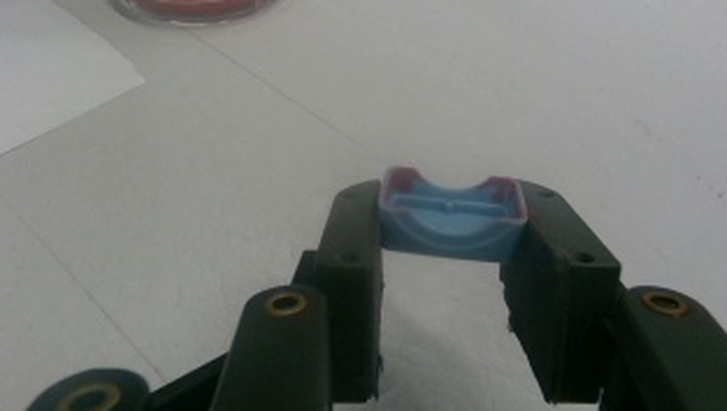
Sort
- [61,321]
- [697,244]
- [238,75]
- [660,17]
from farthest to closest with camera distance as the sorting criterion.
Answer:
[660,17] → [238,75] → [697,244] → [61,321]

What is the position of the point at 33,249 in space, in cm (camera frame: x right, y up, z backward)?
(-9.1, -1.2, -14.7)

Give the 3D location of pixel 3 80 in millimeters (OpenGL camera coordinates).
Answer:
(-131, 46, -191)

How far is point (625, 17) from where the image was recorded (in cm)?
23.9

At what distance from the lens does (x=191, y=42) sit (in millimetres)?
210

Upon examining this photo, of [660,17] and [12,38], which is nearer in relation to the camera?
[12,38]

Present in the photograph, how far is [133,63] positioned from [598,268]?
0.190m

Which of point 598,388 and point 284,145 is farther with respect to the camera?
point 284,145

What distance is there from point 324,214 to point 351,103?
54 millimetres

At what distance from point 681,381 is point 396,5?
21.6 centimetres

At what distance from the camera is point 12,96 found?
185 millimetres

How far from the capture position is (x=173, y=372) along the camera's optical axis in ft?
0.412

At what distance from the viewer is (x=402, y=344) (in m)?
0.131

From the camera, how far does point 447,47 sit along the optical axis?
216 mm

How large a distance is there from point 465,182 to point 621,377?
0.107 meters

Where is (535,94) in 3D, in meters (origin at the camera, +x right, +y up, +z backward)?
(0.070, 0.045, -0.198)

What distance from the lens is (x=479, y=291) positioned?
5.58 inches

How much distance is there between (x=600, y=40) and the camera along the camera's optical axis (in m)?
0.225

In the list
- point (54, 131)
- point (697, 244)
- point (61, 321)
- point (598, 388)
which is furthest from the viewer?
point (54, 131)

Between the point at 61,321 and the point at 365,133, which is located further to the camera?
the point at 365,133

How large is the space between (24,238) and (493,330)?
5.27 inches

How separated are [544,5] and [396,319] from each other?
0.610ft

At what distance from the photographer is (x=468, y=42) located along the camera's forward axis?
0.219 metres
